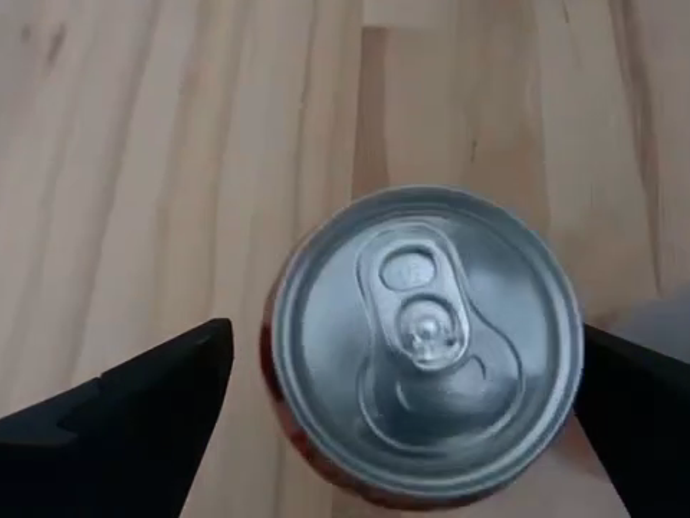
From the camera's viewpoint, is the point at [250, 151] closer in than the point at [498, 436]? no
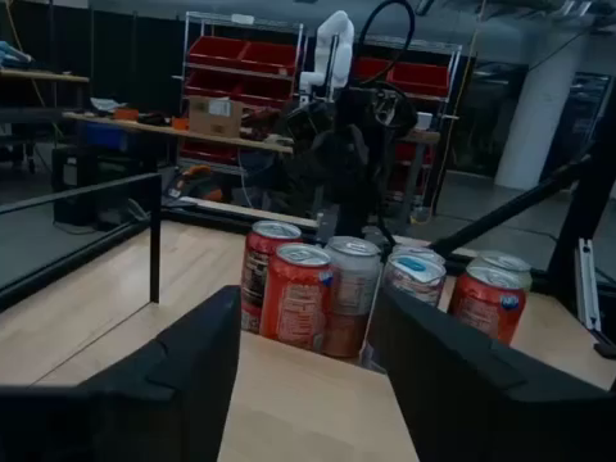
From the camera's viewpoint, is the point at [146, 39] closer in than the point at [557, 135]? yes
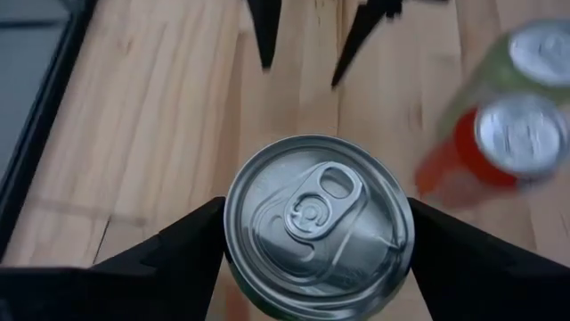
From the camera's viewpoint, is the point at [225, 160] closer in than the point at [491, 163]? no
